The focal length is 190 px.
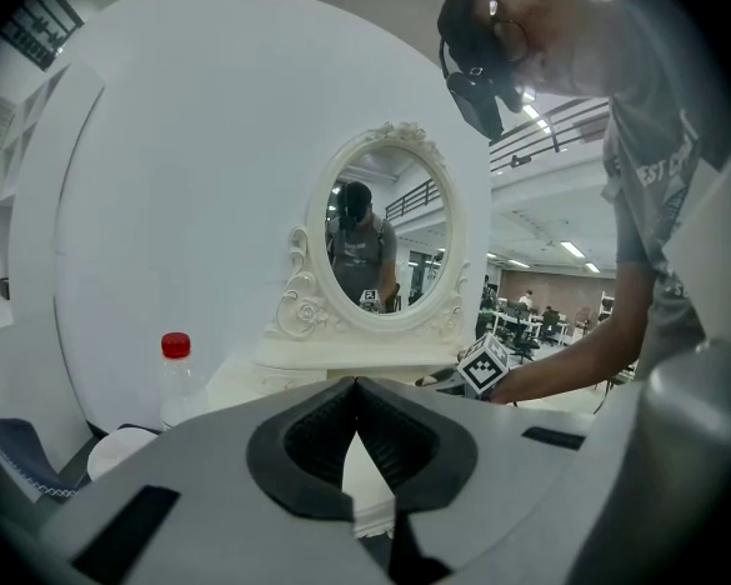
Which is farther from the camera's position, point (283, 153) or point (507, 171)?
point (507, 171)

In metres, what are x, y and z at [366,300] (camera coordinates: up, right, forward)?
(-0.027, 0.004, 0.608)

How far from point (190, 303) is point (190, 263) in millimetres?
119

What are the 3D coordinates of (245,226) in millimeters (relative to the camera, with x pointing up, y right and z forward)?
(179, -328, 443)

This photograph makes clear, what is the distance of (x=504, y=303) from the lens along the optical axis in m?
4.265

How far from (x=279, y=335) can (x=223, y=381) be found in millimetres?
197

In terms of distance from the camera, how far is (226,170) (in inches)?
15.72

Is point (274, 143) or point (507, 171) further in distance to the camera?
point (507, 171)

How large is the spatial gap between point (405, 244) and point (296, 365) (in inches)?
19.91

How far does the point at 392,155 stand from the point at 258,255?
0.537 metres

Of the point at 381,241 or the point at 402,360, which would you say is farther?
the point at 381,241

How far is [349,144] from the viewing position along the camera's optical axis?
1.537ft

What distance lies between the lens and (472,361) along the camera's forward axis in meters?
0.305

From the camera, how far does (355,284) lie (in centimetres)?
59.1

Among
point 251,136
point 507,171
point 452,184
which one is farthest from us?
point 507,171

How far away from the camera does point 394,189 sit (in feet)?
1.929

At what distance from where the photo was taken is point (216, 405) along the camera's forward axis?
0.313 meters

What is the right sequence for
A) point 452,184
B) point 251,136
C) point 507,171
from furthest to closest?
point 507,171, point 452,184, point 251,136

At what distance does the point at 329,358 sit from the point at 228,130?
740 millimetres

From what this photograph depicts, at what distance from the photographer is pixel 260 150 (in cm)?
41.2

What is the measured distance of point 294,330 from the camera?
1.695ft

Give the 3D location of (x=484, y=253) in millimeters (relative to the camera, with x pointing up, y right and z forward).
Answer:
(165, 509, 727)

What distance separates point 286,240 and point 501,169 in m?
3.749
